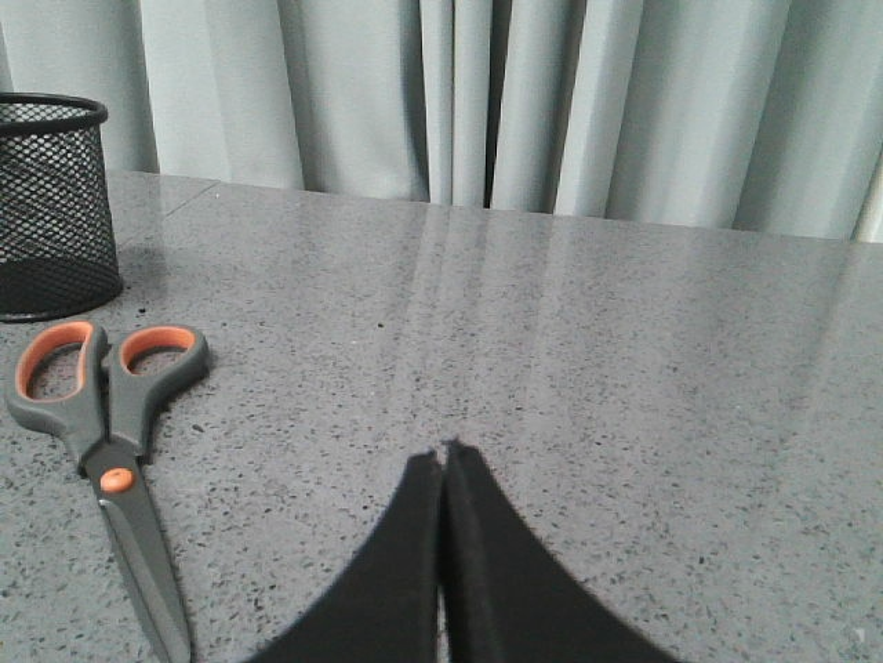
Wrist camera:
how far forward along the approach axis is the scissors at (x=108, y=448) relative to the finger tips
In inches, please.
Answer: 4.4 in
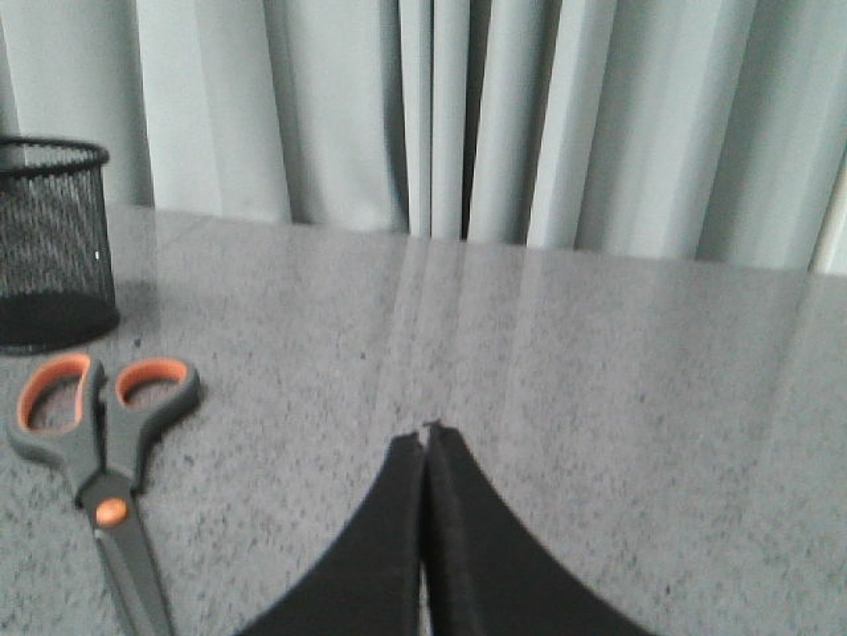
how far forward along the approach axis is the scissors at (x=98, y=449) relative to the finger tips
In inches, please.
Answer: 4.9 in
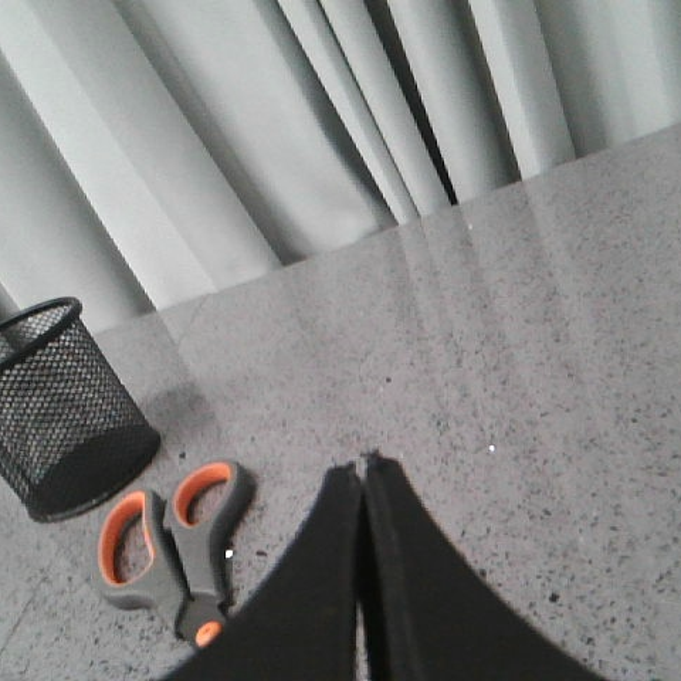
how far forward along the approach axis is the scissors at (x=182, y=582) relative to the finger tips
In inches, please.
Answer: 5.2 in
